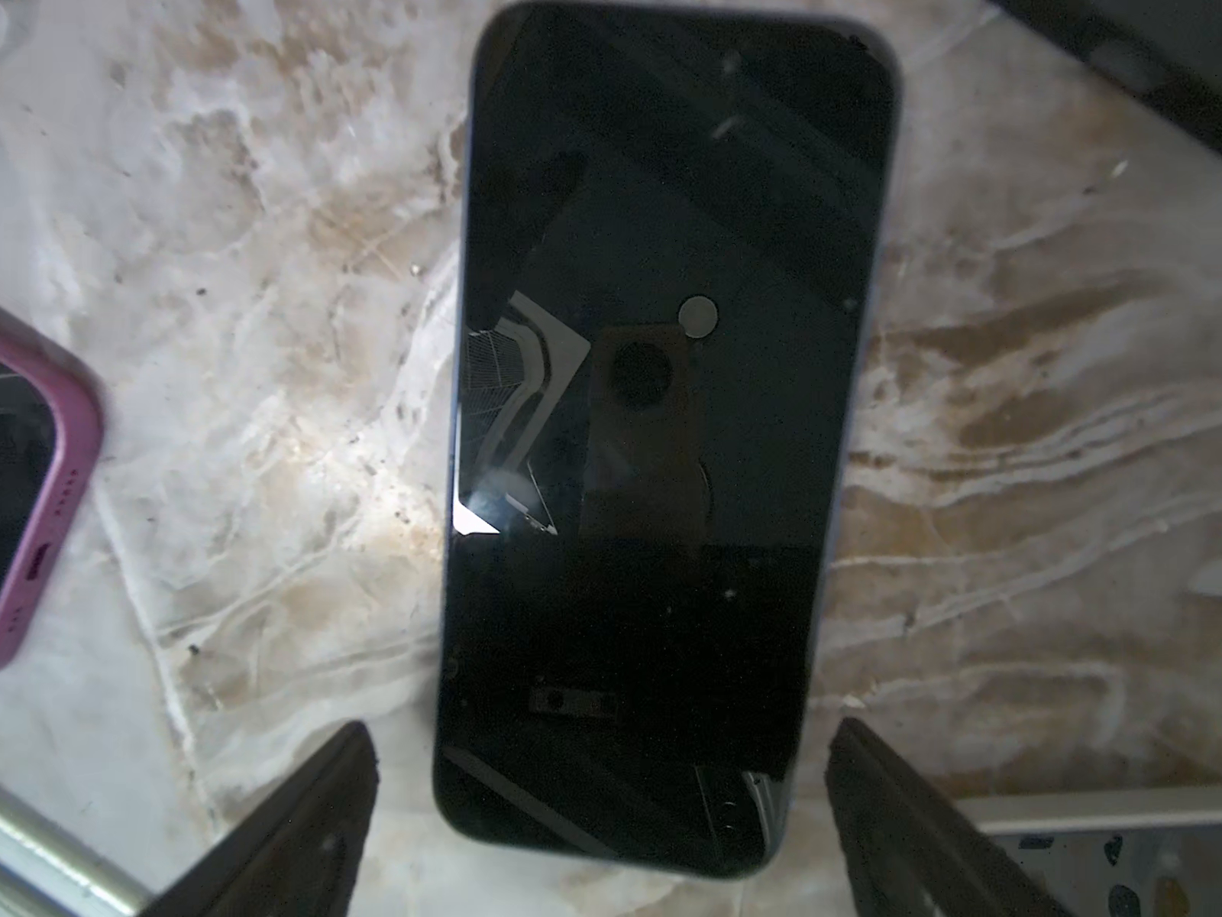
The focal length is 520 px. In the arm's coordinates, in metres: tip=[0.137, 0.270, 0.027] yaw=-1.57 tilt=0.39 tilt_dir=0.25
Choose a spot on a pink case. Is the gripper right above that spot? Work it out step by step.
Pink case: pixel (21, 590)
Going straight down, the gripper lands at: (603, 724)
Offset right in the image: about -0.122 m
Offset up in the image: about 0.022 m
Image right, in the arm's axes = (cos(yaw), sin(yaw)) = (cos(-1.57), sin(-1.57)) = (0.001, -1.000)
Image up, in the arm's axes = (-sin(yaw), cos(yaw)) = (1.000, 0.001)
Move = offset right * image right + offset up * image up = -0.122 * (0.001, -1.000) + 0.022 * (1.000, 0.001) = (0.022, 0.122) m
New position = tip + move = (0.137, 0.270) + (0.022, 0.122) = (0.159, 0.392) m
Distance to move = sqrt(0.022^2 + 0.122^2) = 0.124 m
Lined up (within 0.02 m)? 0.124 >= 0.02, so no
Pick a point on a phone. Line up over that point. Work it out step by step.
Phone: pixel (678, 144)
Going straight down, the gripper lands at: (603, 724)
Offset right in the image: about 0.013 m
Offset up in the image: about 0.100 m
Image right, in the arm's axes = (cos(yaw), sin(yaw)) = (cos(-1.57), sin(-1.57)) = (0.001, -1.000)
Image up, in the arm's axes = (-sin(yaw), cos(yaw)) = (1.000, 0.001)
Move = offset right * image right + offset up * image up = 0.013 * (0.001, -1.000) + 0.100 * (1.000, 0.001) = (0.100, -0.013) m
New position = tip + move = (0.137, 0.270) + (0.100, -0.013) = (0.237, 0.257) m
Distance to move = sqrt(0.100^2 + (-0.013)^2) = 0.101 m
Lined up before the move (within 0.02 m)? 0.101 >= 0.02, so no
